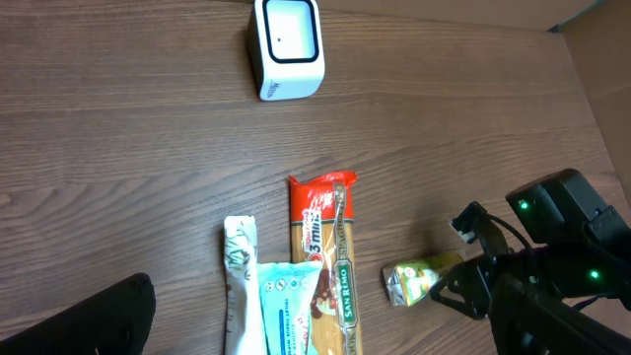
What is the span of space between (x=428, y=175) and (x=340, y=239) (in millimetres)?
223

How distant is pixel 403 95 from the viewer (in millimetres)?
564

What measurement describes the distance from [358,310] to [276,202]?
172 mm

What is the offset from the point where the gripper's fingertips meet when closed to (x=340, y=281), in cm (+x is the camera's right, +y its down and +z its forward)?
(3.1, 9.3, 29.9)

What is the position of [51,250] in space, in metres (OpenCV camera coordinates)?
(-0.274, 0.075, 0.328)

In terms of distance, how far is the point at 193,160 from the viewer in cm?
40.3

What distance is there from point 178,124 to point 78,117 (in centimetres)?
10.7

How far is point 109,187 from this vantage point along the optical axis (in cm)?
36.1

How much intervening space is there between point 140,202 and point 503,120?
2.195 feet

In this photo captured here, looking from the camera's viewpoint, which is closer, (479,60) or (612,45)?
(479,60)

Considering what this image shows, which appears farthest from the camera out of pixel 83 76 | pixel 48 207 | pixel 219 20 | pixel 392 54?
pixel 392 54

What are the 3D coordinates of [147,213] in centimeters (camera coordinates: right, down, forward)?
(-19.6, 4.1, 36.9)

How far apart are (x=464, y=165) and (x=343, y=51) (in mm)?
297

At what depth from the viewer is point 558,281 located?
323 mm

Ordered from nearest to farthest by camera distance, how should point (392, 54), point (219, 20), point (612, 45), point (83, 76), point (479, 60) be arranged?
point (83, 76) → point (219, 20) → point (392, 54) → point (479, 60) → point (612, 45)

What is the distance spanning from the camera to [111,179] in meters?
0.36

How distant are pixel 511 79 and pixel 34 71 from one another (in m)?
0.82

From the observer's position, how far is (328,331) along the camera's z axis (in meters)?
0.38

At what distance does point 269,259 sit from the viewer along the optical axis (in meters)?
0.41

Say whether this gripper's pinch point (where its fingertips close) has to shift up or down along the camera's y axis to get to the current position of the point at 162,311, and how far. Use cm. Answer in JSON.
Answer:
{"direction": "down", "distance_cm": 11.3}

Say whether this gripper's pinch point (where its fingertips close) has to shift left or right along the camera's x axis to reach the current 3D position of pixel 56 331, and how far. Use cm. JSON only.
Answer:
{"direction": "left", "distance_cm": 5.0}

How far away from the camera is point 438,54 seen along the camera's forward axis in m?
0.62

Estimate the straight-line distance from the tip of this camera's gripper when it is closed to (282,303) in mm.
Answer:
294

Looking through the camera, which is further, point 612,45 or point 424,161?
point 612,45

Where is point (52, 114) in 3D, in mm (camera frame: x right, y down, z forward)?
(-296, -71, 356)

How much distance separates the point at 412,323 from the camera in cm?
46.7

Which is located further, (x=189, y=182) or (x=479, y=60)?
(x=479, y=60)
